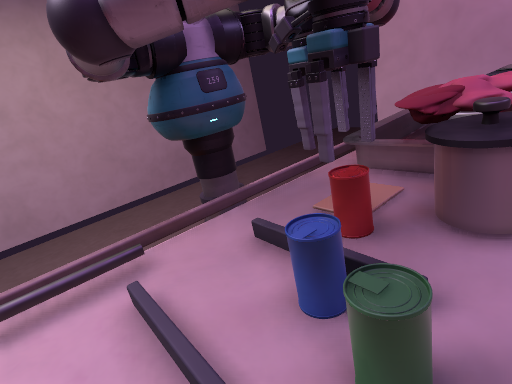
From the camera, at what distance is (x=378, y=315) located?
186 millimetres

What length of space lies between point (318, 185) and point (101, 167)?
344.1 cm

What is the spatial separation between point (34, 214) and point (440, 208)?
12.340 ft

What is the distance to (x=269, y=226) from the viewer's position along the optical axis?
45.7 centimetres

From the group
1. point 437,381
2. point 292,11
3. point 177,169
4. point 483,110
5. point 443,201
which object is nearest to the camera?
point 437,381

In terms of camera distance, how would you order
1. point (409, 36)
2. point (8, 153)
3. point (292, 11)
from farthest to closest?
1. point (8, 153)
2. point (409, 36)
3. point (292, 11)

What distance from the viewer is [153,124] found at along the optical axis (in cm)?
71.1

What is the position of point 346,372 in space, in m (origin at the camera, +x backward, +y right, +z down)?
(-0.254, 0.072, 0.144)

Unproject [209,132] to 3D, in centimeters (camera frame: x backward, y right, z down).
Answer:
(-70.5, -10.3, -13.2)

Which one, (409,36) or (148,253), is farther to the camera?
(409,36)

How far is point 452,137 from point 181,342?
14.21 inches

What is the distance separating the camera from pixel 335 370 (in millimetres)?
258

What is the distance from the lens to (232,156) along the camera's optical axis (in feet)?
2.568

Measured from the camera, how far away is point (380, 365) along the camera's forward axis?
0.658ft

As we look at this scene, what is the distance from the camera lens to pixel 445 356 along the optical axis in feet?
0.821

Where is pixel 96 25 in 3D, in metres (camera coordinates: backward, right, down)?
(-0.308, -0.154, -0.161)

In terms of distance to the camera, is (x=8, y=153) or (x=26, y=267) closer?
(x=26, y=267)

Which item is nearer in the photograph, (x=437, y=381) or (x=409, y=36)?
(x=437, y=381)

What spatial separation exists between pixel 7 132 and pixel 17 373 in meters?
3.483

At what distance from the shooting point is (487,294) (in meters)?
0.300

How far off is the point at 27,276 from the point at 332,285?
9.575ft

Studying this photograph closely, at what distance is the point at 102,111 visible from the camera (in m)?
3.466

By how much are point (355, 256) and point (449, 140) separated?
173mm
